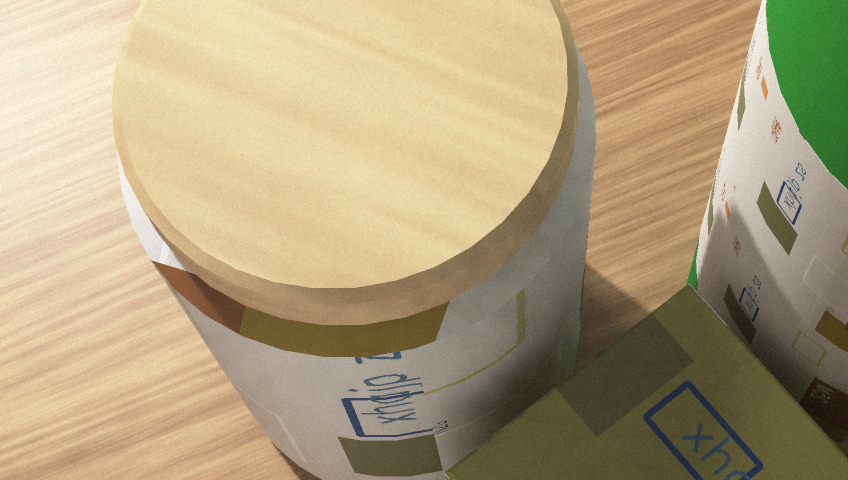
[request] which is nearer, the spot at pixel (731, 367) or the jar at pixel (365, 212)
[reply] the jar at pixel (365, 212)
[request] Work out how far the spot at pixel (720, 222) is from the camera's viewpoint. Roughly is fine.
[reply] 31 cm
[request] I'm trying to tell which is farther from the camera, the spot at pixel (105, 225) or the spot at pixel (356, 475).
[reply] the spot at pixel (105, 225)
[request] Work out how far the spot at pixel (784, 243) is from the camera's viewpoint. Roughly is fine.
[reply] 27 cm
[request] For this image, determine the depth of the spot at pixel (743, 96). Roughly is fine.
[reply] 27 cm
